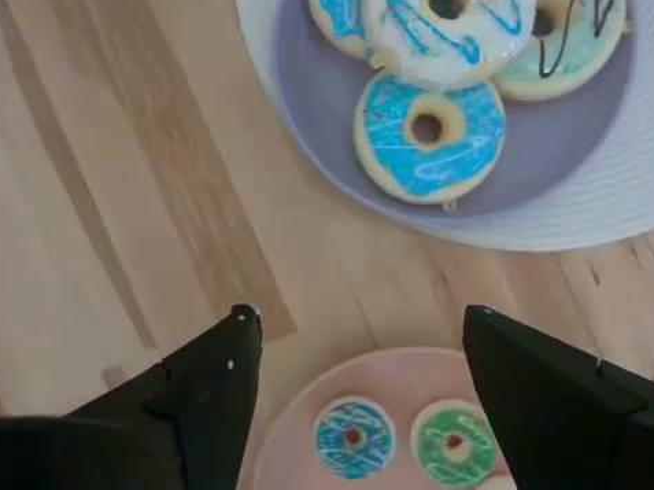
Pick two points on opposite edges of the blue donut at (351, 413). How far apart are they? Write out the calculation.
Physical span ≈ 4.6 cm
Edge pixels: (320, 454), (389, 420)
Span in pixels = √((389 - 320)² + (454 - 420)²) = 77 px
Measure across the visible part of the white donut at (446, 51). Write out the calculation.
Physical span ≈ 7.4 cm
Edge pixels: (368, 43), (525, 43)
Span in pixels = 525 - 368 = 157 px
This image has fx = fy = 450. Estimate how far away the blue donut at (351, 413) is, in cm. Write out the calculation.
Distance from the camera = focal length · physical span / span in pixels = 450 · 4.6 / 77 = 26.9 cm
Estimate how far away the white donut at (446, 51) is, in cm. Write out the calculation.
Distance from the camera = focal length · physical span / span in pixels = 450 · 7.4 / 157 = 21.2 cm
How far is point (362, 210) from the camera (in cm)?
27.9
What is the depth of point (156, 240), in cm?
29.0
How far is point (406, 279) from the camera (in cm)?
27.8
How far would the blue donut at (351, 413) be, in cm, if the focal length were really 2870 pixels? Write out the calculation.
Distance from the camera = focal length · physical span / span in pixels = 2870 · 4.6 / 77 = 171.5 cm
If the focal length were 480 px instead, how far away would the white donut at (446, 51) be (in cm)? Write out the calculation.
Distance from the camera = focal length · physical span / span in pixels = 480 · 7.4 / 157 = 22.6 cm
